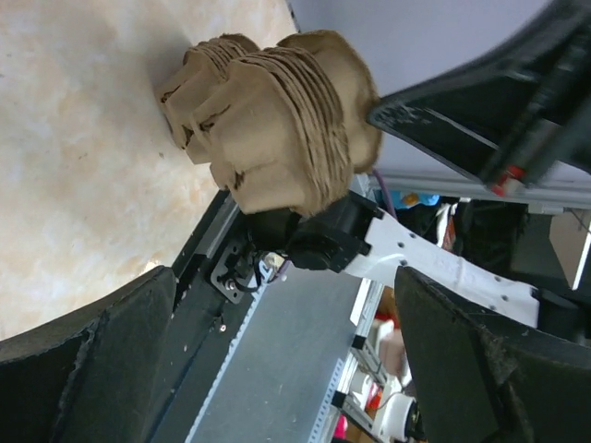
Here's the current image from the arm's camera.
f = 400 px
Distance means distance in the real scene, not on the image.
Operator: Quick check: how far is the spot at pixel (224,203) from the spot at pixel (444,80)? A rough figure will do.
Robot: Roughly 29 cm.
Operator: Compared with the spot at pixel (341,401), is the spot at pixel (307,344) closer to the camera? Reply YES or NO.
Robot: YES.
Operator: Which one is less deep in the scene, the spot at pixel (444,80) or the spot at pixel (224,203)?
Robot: Pretty sure it's the spot at pixel (444,80).
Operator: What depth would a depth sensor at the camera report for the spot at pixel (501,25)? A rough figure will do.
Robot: Its depth is about 50 cm.
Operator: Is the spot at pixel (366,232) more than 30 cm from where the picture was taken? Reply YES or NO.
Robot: YES.
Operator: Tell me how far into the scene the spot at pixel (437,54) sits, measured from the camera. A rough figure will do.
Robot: It's 57 cm away.
